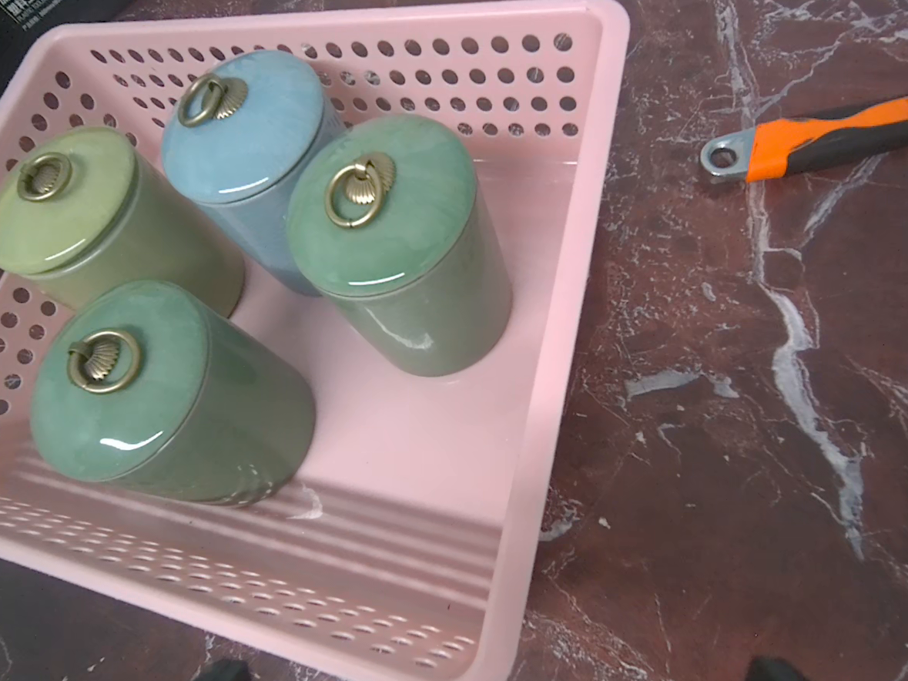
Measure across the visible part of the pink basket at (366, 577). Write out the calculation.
Actual span ≈ 25.5 cm
Edge pixels: (137, 604), (341, 11)
Span in pixels = sqrt((341 - 137)^2 + (604 - 11)^2) = 627 px
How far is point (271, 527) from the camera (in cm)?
26.4
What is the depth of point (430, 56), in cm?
25.5
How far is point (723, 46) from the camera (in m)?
0.300
